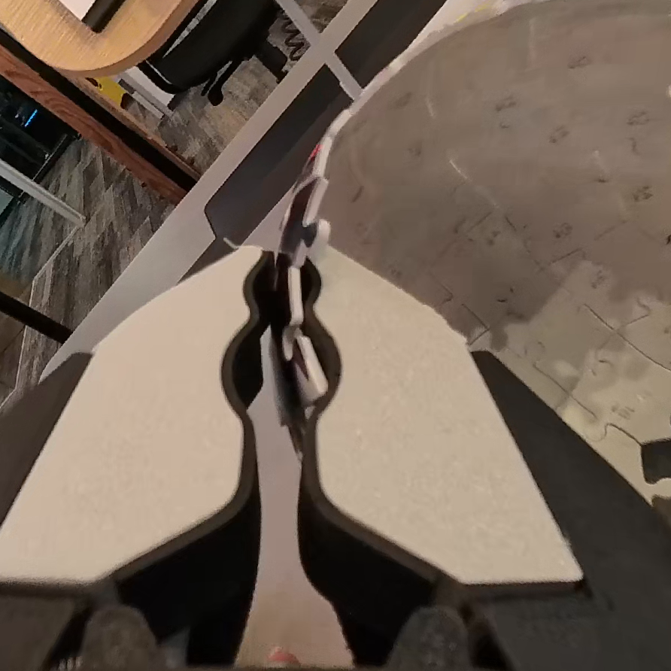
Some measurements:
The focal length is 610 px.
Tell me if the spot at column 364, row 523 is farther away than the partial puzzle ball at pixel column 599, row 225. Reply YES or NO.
NO
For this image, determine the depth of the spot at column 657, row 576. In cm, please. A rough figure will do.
7 cm.
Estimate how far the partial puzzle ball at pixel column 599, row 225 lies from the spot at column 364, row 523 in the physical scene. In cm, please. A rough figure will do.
Around 14 cm.
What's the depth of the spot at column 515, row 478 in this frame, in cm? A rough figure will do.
That's 8 cm.
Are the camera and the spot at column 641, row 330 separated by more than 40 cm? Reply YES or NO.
NO
